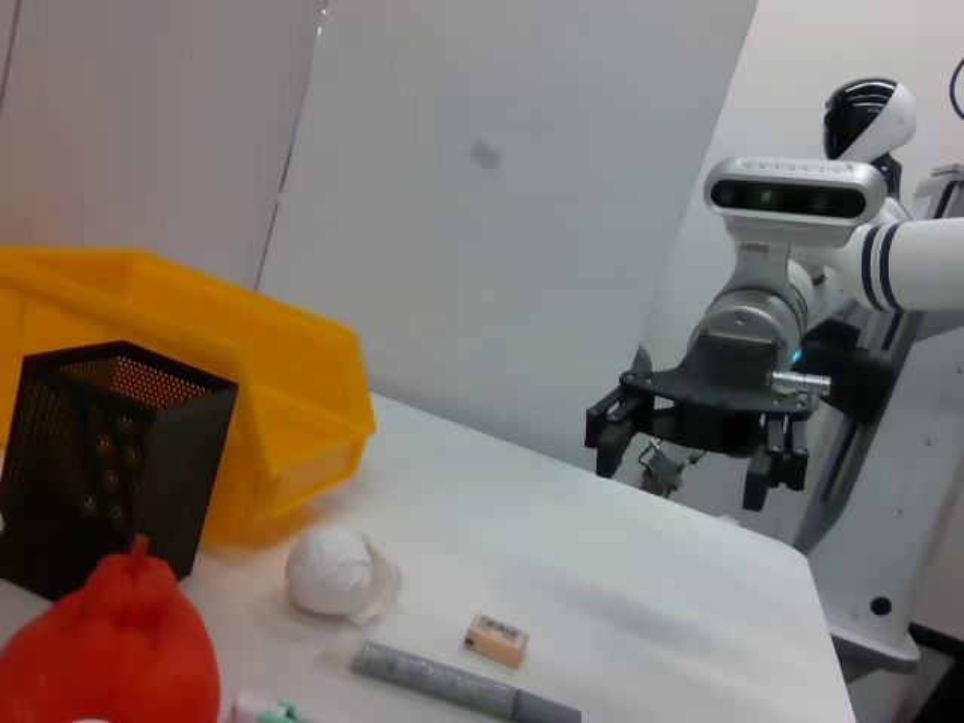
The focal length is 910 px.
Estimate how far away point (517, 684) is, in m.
0.483
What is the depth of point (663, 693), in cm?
51.9
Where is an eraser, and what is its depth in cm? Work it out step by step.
Location: (497, 639)
Endpoints: (469, 629), (524, 652)
Span in pixels = sqrt((524 - 469)**2 + (652 - 629)**2) = 60 px
Real span ~ 3.2 cm
Distance = focal length * real span / span in pixels = 910 * 3.2 / 60 = 48.5 cm
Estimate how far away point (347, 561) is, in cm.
47.8
